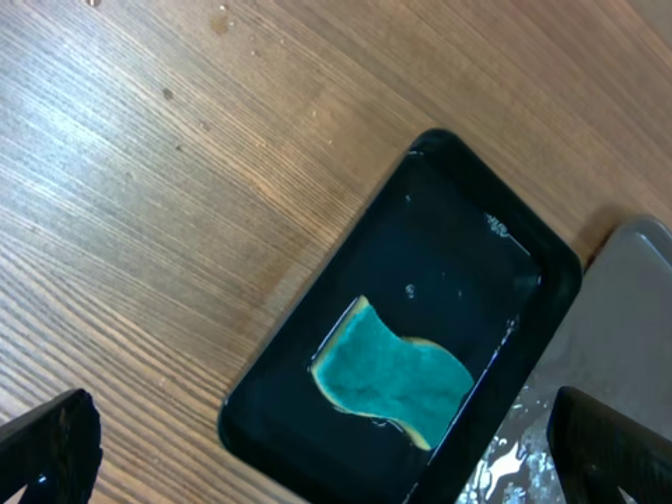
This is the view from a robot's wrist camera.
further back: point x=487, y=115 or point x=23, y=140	point x=487, y=115
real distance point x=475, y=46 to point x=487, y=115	6.0 centimetres
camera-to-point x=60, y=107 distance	28.8 centimetres
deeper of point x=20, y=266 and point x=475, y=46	point x=475, y=46
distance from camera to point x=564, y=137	41.9 centimetres
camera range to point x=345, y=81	35.2 centimetres
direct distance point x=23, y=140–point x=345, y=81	22.6 centimetres
